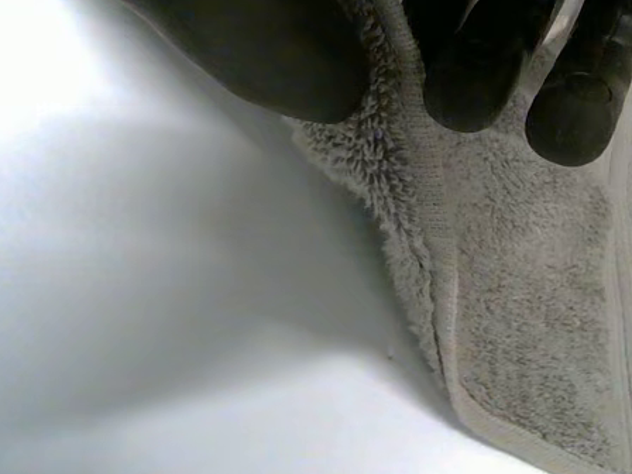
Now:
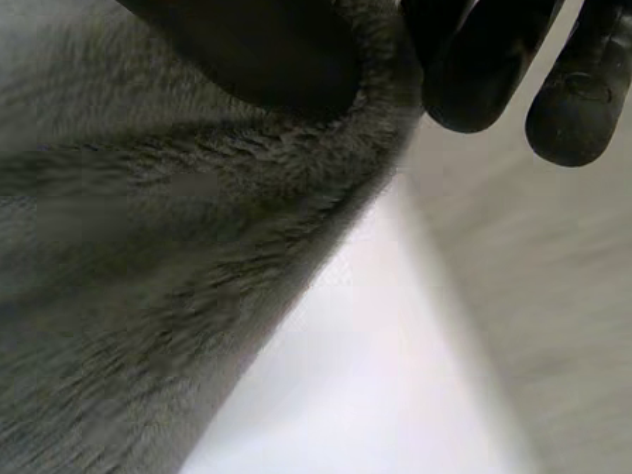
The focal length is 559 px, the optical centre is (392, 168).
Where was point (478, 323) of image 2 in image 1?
out of view
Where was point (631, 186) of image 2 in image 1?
out of view
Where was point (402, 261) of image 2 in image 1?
out of view
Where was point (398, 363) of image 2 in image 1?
out of view
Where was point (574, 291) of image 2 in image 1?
out of view
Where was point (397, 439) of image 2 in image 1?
out of view
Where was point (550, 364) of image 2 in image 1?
out of view
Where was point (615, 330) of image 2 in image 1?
out of view
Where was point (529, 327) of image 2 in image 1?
out of view
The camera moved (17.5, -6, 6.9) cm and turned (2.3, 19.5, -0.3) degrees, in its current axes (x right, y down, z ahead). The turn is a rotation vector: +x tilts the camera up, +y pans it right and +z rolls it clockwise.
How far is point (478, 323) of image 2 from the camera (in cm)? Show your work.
Same point in image 1: out of view, so can't triangulate
Depth by eye ≈ 62.0 cm
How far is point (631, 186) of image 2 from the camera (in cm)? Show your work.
Same point in image 1: out of view, so can't triangulate
Depth by eye ≈ 55.4 cm
